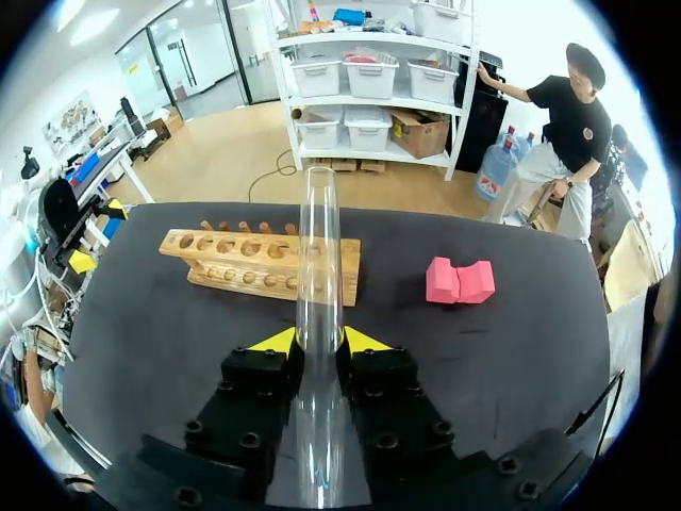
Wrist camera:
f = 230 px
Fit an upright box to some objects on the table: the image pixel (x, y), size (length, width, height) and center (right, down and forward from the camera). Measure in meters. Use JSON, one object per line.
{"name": "pink block", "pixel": [443, 284], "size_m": [0.043, 0.037, 0.039], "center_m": [0.122, 0.034, 0.252]}
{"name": "pink block", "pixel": [476, 280], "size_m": [0.043, 0.041, 0.042], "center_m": [0.167, 0.037, 0.247]}

